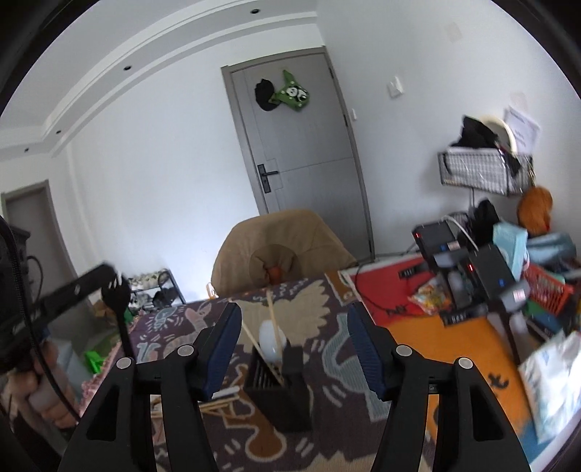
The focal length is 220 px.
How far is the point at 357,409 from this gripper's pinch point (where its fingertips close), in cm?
22.8

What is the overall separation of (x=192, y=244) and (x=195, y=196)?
427mm

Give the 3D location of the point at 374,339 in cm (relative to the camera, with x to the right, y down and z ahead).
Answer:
(3.1, 3.4, 7.8)

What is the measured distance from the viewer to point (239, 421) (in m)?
0.257

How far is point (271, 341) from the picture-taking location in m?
0.244

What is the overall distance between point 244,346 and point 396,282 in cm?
37.9

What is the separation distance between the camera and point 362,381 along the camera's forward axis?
28.1 cm

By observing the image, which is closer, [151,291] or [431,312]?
[431,312]

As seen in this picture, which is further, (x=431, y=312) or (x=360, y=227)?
(x=360, y=227)

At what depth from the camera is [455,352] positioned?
26.7 cm

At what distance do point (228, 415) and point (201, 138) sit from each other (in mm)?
1813

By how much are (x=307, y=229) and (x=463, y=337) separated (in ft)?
1.868

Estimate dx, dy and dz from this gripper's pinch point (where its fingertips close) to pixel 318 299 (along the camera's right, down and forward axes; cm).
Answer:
(5.5, 8.0, 38.7)

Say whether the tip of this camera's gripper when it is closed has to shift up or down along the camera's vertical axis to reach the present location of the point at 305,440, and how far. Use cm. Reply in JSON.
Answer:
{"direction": "down", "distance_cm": 21.2}

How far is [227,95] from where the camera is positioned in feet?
4.589

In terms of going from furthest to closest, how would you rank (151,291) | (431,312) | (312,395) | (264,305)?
(151,291) → (264,305) → (431,312) → (312,395)

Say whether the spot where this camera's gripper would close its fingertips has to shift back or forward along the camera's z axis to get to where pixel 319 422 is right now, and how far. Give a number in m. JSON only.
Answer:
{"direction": "forward", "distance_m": 0.108}

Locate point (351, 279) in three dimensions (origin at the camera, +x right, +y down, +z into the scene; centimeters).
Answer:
(14.9, 7.7, 57.0)

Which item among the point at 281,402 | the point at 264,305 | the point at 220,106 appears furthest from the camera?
the point at 220,106

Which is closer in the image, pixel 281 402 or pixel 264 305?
pixel 281 402

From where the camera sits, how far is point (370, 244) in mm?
1913

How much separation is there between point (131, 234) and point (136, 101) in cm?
128.7

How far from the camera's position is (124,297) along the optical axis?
0.157 m

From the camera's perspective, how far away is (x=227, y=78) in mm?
1336

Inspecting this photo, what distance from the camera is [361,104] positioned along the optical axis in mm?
1183

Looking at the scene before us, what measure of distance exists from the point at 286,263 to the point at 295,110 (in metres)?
1.314

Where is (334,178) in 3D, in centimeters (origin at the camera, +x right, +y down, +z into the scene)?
(32.1, -56.9, 169.0)
